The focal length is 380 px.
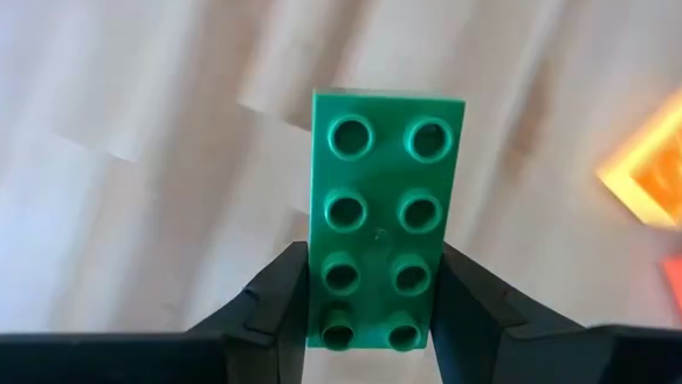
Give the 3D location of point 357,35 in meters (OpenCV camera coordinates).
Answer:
(0.008, -0.077, 0.186)

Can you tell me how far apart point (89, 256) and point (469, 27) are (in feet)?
0.723

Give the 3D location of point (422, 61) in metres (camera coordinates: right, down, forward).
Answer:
(0.040, -0.064, 0.187)

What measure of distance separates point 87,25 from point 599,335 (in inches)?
9.16

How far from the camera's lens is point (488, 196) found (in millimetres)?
188

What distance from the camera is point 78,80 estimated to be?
0.606 ft

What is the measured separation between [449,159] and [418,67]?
0.394 ft

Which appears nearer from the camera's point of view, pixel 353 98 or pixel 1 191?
pixel 353 98

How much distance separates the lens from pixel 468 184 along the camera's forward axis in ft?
0.614

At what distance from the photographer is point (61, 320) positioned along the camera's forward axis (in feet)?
0.608

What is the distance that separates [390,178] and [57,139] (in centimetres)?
18.5

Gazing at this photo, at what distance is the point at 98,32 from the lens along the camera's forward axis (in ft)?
0.606

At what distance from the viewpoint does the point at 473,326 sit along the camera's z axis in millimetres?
72

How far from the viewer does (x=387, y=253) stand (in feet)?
0.283

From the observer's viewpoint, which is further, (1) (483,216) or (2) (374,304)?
(1) (483,216)

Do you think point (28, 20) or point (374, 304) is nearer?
point (374, 304)

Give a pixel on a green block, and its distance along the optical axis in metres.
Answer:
[383, 204], 0.083 metres

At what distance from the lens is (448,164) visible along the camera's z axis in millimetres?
81
